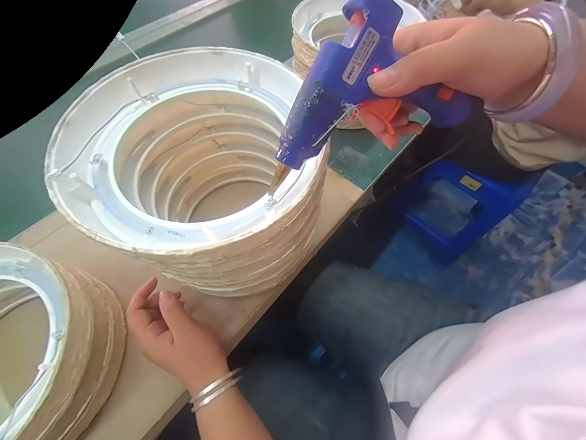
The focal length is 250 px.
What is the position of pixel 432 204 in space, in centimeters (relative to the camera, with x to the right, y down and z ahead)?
(69.0, -7.5, 122.1)

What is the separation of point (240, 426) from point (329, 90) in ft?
0.980

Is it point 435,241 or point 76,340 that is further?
point 435,241

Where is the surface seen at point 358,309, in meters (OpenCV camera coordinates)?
(0.112, 0.153, 0.424)

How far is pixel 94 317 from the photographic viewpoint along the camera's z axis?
25.4 centimetres

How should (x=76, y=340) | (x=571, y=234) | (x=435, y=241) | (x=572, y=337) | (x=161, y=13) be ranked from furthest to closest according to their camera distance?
(x=571, y=234)
(x=435, y=241)
(x=161, y=13)
(x=76, y=340)
(x=572, y=337)

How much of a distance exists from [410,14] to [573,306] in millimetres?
479

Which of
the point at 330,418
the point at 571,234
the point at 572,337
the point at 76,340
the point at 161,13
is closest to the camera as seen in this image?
the point at 572,337

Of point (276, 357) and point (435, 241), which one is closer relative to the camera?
point (276, 357)

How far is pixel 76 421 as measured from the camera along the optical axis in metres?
0.235

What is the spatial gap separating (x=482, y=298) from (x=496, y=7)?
3.255 feet

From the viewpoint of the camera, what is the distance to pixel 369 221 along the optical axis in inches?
43.69

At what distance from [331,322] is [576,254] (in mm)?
1392

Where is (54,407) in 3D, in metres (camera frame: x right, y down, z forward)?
(-0.199, 0.156, 0.206)

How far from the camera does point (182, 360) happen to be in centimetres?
23.8

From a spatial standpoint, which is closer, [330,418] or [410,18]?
[330,418]

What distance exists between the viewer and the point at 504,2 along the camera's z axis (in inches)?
20.06

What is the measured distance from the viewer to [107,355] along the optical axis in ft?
0.867

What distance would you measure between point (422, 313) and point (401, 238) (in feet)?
2.492

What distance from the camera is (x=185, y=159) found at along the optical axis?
33.4 cm

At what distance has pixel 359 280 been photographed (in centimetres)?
44.0

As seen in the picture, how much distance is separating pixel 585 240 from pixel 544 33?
1580 mm

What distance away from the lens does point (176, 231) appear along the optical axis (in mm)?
180
